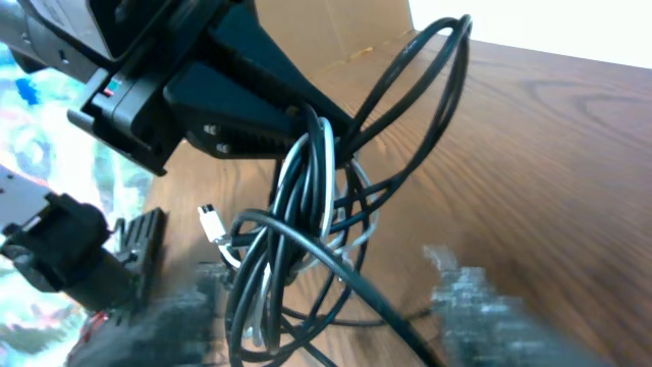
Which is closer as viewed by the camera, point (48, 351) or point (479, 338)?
point (479, 338)

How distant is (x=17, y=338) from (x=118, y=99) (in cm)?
137.3

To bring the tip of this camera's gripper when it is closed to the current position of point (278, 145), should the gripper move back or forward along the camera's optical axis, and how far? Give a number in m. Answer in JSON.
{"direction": "forward", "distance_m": 0.069}

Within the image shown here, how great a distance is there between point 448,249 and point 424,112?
0.294 m

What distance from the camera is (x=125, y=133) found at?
130 millimetres

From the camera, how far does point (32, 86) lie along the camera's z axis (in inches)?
30.52

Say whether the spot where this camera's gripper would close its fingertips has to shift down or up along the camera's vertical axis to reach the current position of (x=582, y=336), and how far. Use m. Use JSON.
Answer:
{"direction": "down", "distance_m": 0.077}

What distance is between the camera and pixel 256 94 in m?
0.150

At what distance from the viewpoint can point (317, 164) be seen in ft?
0.394

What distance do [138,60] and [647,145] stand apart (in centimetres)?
46.4

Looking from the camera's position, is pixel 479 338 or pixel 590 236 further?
pixel 590 236

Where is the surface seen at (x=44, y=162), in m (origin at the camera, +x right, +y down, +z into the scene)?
(-0.725, -0.049, 0.852)

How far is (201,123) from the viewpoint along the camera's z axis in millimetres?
142

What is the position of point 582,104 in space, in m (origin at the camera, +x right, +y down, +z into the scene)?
(0.340, -0.101, 0.429)

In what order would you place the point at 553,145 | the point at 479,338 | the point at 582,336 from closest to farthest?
the point at 479,338 < the point at 582,336 < the point at 553,145

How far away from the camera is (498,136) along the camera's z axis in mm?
441

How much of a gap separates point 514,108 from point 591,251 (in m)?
0.261

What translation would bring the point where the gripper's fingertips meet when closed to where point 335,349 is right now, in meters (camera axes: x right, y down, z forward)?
(0.012, 0.116, 0.201)

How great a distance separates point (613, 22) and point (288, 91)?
1.808 ft

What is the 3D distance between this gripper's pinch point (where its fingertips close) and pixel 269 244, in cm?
3.4

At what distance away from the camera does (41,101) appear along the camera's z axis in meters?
0.794

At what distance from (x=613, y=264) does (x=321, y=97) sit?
0.285m

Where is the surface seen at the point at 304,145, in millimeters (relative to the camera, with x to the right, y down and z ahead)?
(-7, -14, 129)

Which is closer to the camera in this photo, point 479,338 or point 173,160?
point 479,338

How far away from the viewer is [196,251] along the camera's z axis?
492mm

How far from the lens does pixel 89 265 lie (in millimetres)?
375

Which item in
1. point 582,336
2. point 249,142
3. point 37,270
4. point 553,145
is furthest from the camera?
point 553,145
